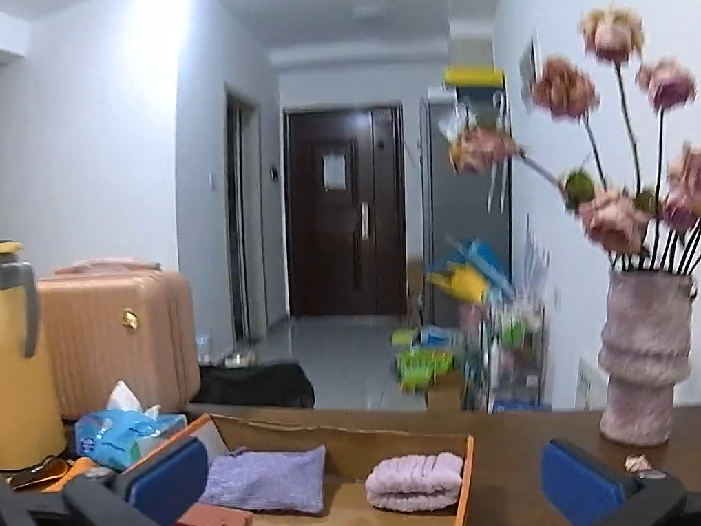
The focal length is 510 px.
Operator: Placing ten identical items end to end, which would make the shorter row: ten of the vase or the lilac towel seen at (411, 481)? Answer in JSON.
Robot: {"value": "the lilac towel"}
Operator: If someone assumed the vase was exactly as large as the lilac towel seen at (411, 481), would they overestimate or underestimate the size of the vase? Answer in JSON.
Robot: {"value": "underestimate"}
